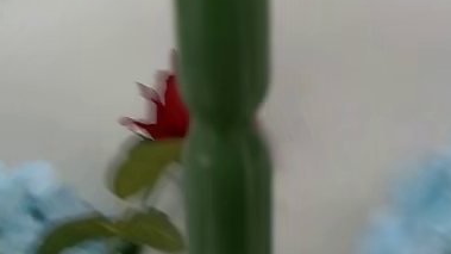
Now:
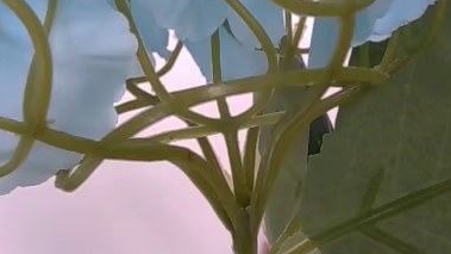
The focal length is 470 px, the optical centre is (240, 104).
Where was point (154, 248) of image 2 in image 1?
[48, 164]
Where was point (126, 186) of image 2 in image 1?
[19, 118]
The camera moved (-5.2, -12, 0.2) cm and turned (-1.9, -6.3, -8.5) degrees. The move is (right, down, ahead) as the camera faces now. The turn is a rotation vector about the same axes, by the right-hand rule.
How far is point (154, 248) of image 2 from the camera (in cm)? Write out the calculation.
In image 1: (48, 164)
Lens distortion: small
Corrected for the turn = (48, 164) rotated by (1.9, 6.3, 8.5) degrees = (101, 122)
Disparity in y = 122 − 248 = -126 px
Pixels from centre = 122 − 104 = 18 px
Depth = (focal length × move down − pixels from centre × move ahead) ÷ disparity = (470 × (-12) − 18 × 0.2) ÷ (-126) = (-5640 − 3.6) ÷ (-126) = -5643.6 ÷ (-126) = 44.8 cm
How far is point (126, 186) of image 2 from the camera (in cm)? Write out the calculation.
In image 1: (19, 118)
Lens distortion: small
Corrected for the turn = (19, 118) rotated by (1.9, 6.3, 8.5) degrees = (80, 74)
Disparity in y = 74 − 186 = -112 px
Pixels from centre = 74 − 104 = -30 px
Depth = (focal length × move down − pixels from centre × move ahead) ÷ disparity = (470 × (-12) − (-30) × 0.2) ÷ (-112) = (-5640 − (-6)) ÷ (-112) = -5634 ÷ (-112) = 50.3 cm
